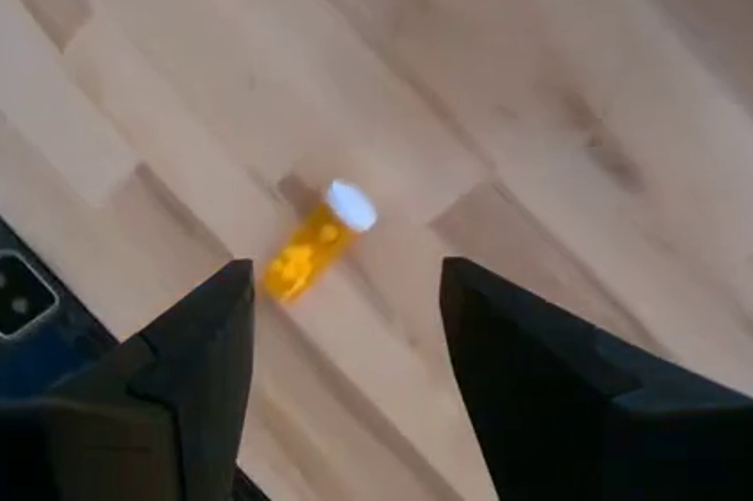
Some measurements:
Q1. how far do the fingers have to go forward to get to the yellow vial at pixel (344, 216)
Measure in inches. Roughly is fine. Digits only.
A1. 6

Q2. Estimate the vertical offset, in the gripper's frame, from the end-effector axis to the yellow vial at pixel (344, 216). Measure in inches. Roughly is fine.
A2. 2 down

